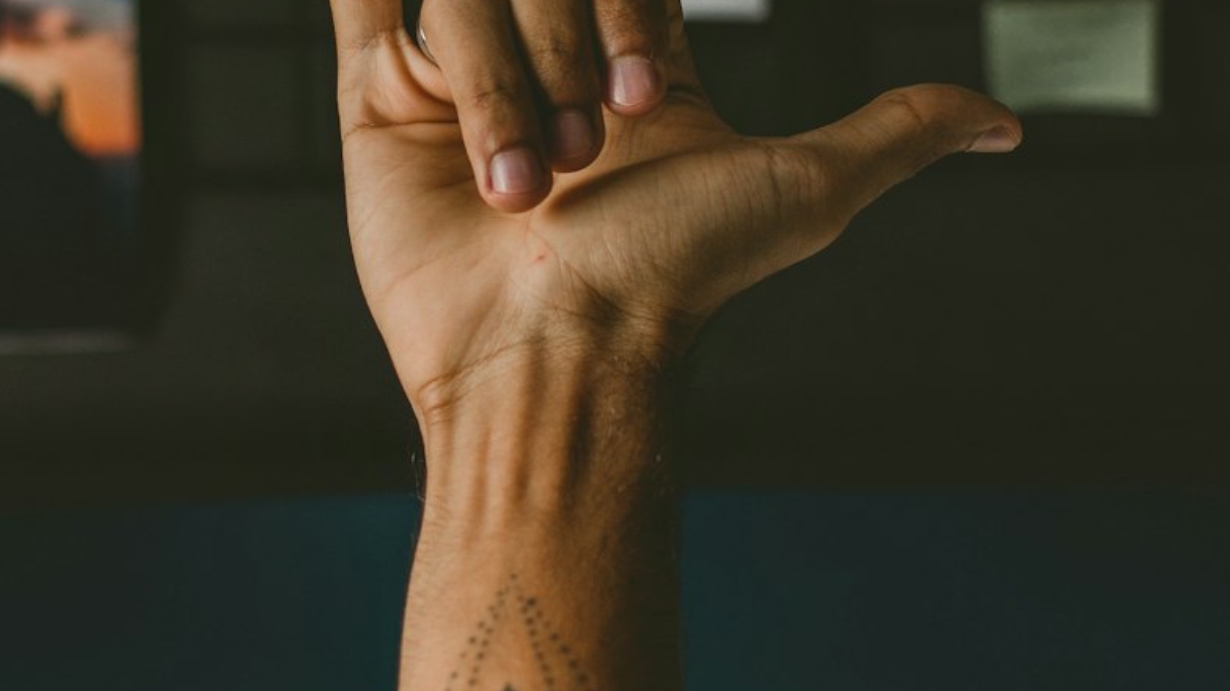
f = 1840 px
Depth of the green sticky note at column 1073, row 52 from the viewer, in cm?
58.6 centimeters.
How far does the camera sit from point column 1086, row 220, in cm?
59.4 centimeters.
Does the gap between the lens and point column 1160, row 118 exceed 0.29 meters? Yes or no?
Yes.
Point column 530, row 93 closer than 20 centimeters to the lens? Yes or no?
No.
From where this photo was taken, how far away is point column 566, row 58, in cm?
38.1 centimeters.
